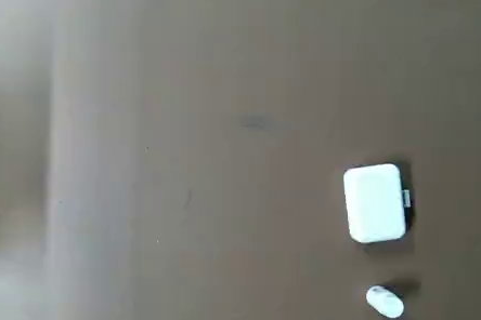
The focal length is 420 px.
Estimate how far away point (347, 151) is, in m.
0.62
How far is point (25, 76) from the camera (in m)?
0.62
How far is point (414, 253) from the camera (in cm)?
62.6
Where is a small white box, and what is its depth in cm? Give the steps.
Location: (373, 187)
Opposite edges: (370, 165), (379, 241)
Size in pixels = sqrt((379 - 370)**2 + (241 - 165)**2) = 77 px
Physical size ~ 10.9 cm
Distance from the camera = focal length * physical size / size in pixels = 420 * 10.9 / 77 = 59.5 cm
